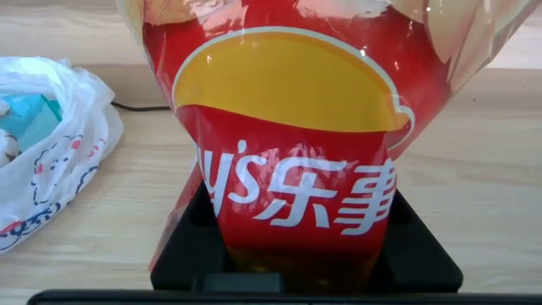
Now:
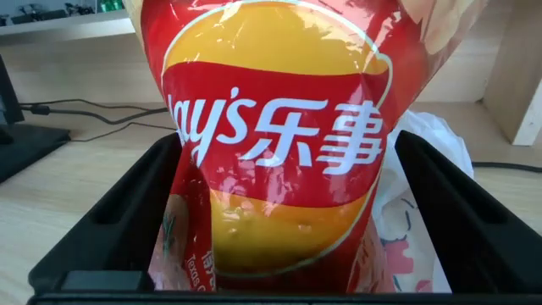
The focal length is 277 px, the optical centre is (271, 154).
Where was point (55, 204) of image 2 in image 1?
out of view
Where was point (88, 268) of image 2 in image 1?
on the gripper
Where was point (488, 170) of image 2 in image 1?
[165, 112]
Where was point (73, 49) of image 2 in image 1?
out of view
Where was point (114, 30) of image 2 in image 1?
out of view
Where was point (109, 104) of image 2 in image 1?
out of view
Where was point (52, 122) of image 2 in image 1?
out of view
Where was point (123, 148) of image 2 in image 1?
out of view
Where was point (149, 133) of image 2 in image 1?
out of view
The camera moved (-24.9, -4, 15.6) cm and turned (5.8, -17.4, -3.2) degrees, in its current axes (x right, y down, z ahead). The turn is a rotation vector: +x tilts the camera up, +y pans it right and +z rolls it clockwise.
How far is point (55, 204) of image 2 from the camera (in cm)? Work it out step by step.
Match in image 1: out of view, so can't triangulate
Depth by eye ≈ 32.9 cm
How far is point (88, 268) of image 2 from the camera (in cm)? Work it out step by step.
Match in image 1: it moves with the camera, so can't triangulate
Depth by eye ≈ 6.2 cm
